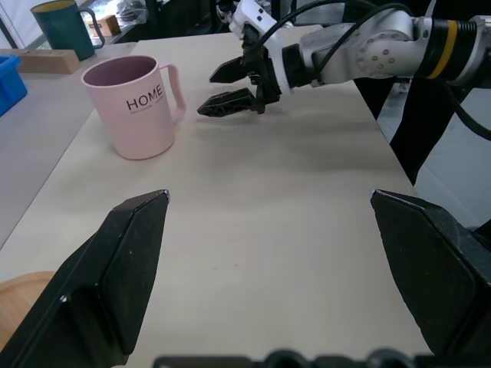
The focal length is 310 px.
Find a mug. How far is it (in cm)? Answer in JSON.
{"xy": [139, 107], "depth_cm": 31.5}
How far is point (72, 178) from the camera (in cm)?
34.9
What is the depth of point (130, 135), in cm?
33.1
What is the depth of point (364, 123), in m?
0.375
